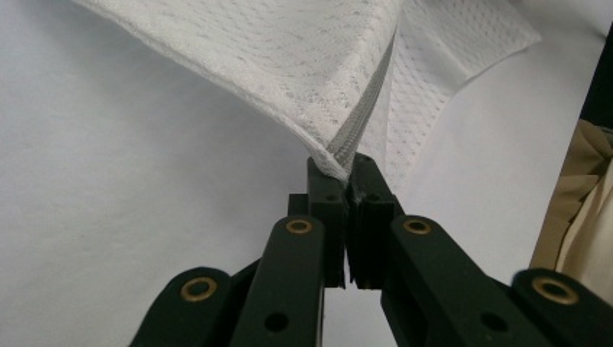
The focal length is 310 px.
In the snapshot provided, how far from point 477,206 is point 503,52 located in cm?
12.6

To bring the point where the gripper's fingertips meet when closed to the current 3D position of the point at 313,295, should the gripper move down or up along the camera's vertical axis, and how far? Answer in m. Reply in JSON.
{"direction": "down", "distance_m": 0.019}

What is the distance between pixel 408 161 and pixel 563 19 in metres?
0.243

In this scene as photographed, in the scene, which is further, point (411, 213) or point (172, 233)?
point (411, 213)

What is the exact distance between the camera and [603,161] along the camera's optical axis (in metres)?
0.259

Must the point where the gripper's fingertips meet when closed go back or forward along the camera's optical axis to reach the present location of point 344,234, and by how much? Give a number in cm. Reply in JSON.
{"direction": "back", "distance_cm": 2.9}

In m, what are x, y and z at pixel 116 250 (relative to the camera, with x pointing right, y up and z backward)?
(-0.064, -0.026, -0.105)

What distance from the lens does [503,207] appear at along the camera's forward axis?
190 millimetres

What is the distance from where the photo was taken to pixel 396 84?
178 millimetres

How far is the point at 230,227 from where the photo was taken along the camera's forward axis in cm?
12.2

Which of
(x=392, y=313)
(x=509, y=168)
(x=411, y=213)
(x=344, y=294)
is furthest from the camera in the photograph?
(x=509, y=168)

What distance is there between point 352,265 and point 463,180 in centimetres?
12.8

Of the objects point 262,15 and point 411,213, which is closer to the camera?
point 262,15

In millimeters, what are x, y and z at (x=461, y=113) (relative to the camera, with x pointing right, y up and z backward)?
(97, 38, -195)

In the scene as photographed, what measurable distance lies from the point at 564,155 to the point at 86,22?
0.983 ft

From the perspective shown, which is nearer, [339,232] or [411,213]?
[339,232]

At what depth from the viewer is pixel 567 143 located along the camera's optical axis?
23.5cm

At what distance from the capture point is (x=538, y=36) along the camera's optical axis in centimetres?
25.4

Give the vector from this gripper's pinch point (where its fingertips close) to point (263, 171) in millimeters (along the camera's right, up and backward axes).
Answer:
(-28, 3, -21)

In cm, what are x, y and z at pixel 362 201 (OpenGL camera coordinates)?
(1.4, -0.7, -7.8)

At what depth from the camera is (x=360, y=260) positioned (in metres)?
0.080

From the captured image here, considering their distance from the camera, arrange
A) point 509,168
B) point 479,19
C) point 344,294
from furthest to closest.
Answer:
point 479,19, point 509,168, point 344,294

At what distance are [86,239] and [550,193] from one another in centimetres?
26.3

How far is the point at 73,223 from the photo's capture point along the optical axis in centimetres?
10.2

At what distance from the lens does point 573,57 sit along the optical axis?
270mm

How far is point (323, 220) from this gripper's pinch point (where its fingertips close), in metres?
0.034

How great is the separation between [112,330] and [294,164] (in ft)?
0.285
